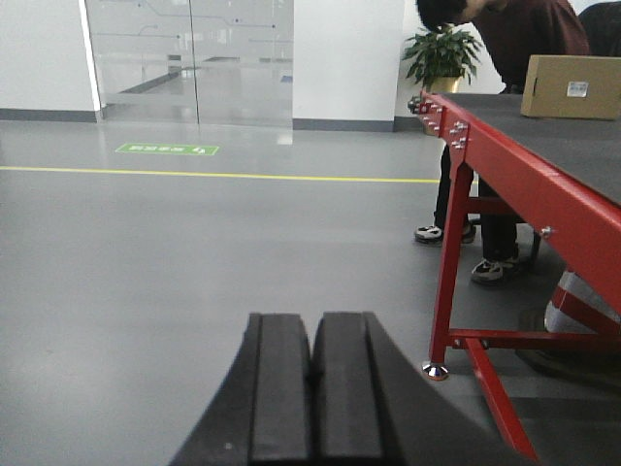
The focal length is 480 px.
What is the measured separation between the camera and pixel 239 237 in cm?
228.8

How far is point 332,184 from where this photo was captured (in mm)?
3041

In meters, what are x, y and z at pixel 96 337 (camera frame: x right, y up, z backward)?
(-0.698, -0.384, -1.566)

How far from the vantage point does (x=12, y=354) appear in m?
1.48

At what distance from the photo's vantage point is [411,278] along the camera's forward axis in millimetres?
1987

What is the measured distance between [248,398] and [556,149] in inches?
37.44

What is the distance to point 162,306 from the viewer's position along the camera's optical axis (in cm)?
174.0

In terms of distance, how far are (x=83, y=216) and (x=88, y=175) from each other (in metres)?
0.72

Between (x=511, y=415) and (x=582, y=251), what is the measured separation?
0.64 m

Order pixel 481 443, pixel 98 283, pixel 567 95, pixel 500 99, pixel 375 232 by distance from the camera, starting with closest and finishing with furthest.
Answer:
pixel 481 443 < pixel 567 95 < pixel 500 99 < pixel 98 283 < pixel 375 232

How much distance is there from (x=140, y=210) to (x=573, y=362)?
6.813 ft

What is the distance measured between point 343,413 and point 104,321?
1.74 meters

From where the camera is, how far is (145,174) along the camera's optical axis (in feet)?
10.25

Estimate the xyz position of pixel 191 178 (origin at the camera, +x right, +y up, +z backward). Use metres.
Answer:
(-0.772, 0.257, -3.072)

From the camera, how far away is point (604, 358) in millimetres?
1520

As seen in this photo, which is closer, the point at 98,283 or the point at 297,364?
the point at 297,364

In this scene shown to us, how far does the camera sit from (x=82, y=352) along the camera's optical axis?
149.4cm

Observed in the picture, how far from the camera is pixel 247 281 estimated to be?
192.5 cm

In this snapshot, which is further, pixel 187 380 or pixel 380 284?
pixel 380 284

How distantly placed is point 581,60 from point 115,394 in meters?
1.46

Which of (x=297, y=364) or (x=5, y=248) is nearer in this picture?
(x=297, y=364)

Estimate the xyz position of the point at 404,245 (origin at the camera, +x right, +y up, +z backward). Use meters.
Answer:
(0.431, -0.126, -2.272)

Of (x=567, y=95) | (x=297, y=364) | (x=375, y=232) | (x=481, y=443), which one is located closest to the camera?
(x=481, y=443)
